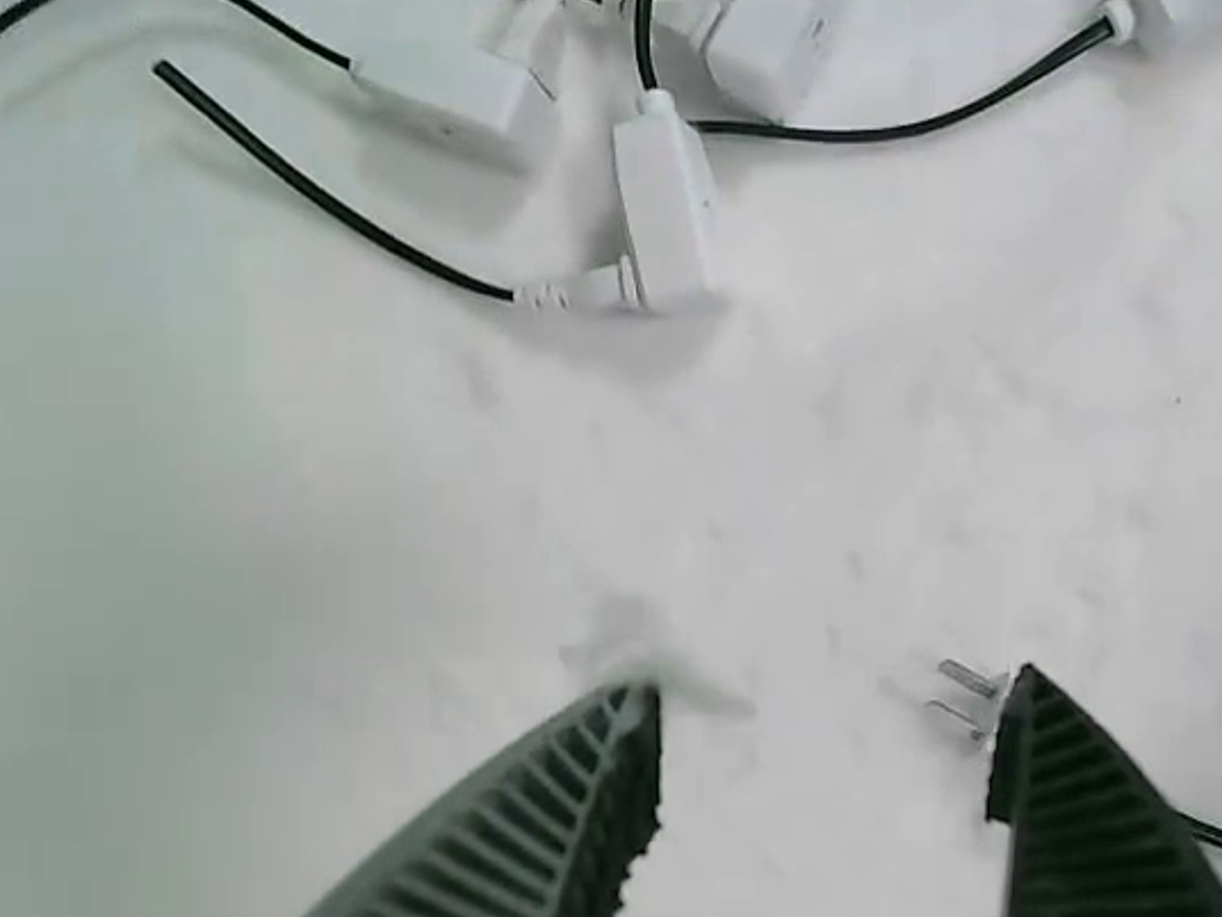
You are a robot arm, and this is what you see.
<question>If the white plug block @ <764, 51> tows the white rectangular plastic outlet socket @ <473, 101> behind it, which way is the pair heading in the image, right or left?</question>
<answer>Right</answer>
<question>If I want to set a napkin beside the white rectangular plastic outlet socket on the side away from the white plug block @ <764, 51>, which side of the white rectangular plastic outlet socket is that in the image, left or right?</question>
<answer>Left</answer>
